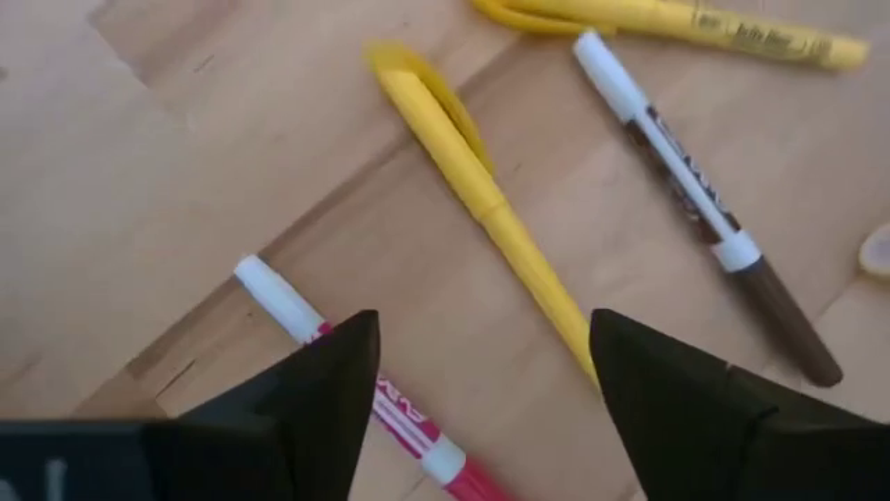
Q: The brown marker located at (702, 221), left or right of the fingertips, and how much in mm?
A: 74 mm right
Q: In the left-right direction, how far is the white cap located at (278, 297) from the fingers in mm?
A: 63 mm left
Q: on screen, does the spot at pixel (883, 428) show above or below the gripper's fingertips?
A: below
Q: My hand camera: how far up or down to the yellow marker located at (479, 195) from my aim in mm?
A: 24 mm up
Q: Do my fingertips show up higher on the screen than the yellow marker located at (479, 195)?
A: no
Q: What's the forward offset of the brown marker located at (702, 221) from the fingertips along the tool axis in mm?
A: 47 mm
